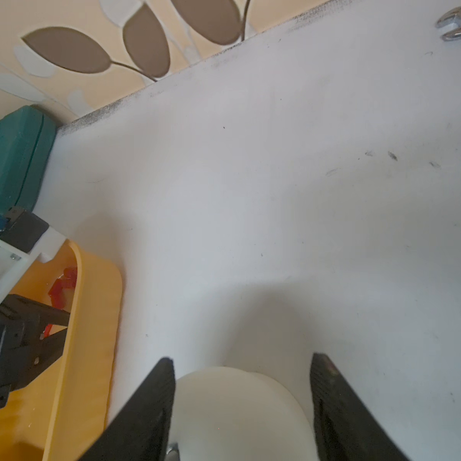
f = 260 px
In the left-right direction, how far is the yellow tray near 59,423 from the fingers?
left by 0.151 m

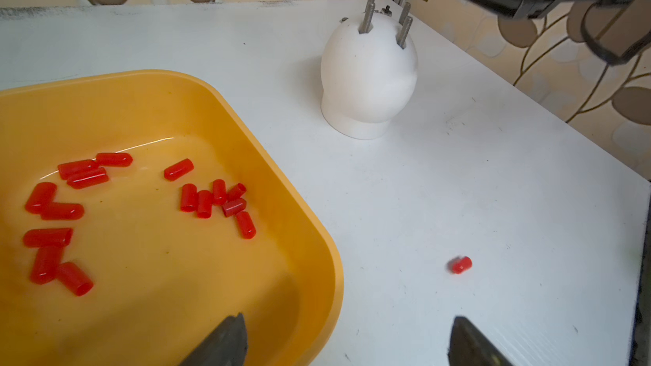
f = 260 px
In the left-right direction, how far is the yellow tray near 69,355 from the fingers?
left by 0.163 m

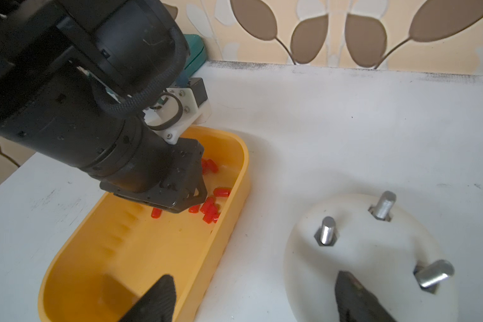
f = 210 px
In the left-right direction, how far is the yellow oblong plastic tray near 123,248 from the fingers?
left by 0.181 m

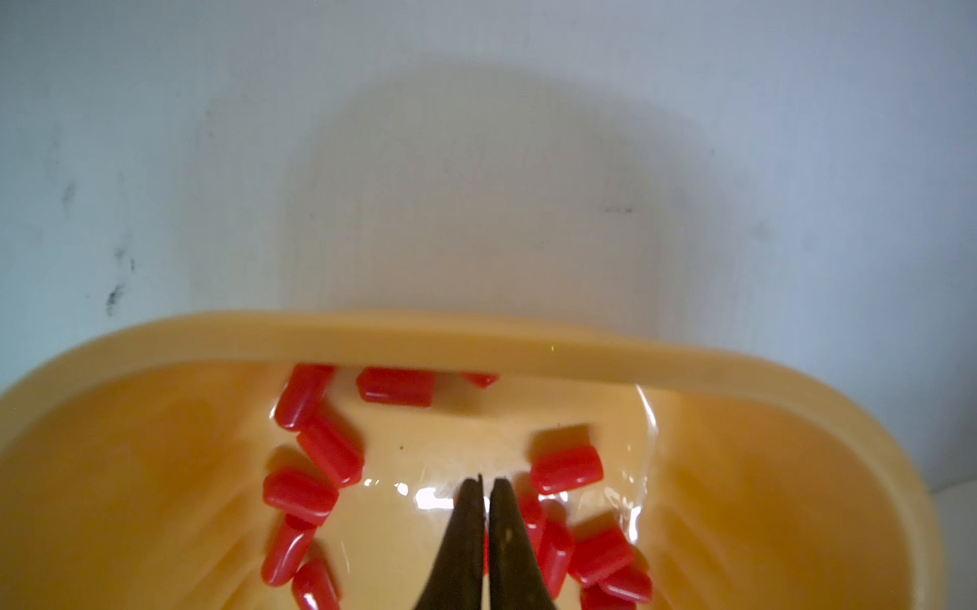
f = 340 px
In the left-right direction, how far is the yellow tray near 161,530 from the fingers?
left by 0.083 m

